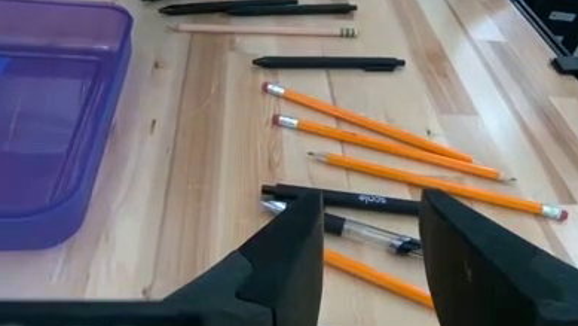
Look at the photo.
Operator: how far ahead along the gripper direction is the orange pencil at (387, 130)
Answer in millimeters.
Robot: Around 262 mm forward.
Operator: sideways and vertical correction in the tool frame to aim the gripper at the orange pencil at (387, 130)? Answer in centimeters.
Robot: Go 3.1 cm right and 7.6 cm down.
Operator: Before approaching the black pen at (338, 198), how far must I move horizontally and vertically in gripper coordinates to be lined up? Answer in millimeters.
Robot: Shift 8 mm left and 94 mm down.
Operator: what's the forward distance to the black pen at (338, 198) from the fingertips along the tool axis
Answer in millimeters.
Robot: 183 mm from the fingertips.
